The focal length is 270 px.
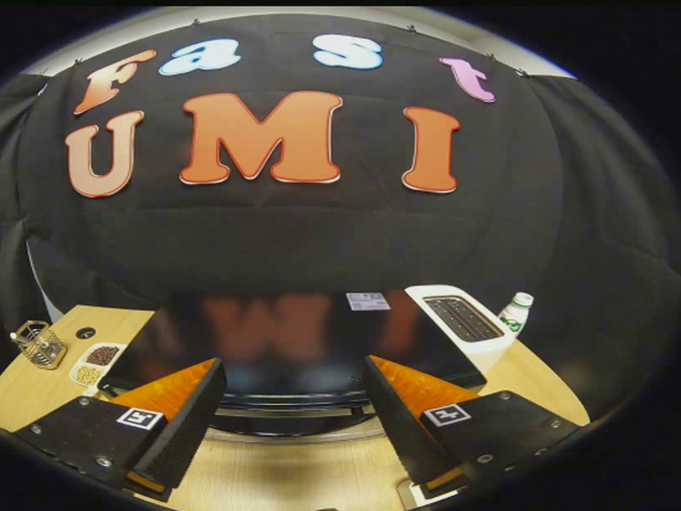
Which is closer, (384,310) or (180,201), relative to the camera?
(384,310)

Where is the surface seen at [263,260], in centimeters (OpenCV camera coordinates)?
(-20.5, 1.4, 70.6)

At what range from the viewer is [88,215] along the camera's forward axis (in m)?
0.57

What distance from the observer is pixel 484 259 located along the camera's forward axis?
798mm

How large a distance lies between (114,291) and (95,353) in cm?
40.0

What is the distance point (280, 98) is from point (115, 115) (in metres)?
0.51

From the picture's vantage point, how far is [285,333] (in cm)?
27.0

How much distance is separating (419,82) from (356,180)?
0.41 metres

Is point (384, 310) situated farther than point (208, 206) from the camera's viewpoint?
No

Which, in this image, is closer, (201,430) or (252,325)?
(201,430)

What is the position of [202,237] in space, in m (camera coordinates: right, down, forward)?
(-0.369, -0.061, 0.663)

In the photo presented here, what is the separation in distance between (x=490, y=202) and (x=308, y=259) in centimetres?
59.3

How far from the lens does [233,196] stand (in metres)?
0.64

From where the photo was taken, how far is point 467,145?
2.196 ft

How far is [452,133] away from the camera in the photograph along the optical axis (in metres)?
0.65

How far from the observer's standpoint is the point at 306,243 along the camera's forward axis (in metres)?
0.70

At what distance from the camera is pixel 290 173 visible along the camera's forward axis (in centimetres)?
64.1
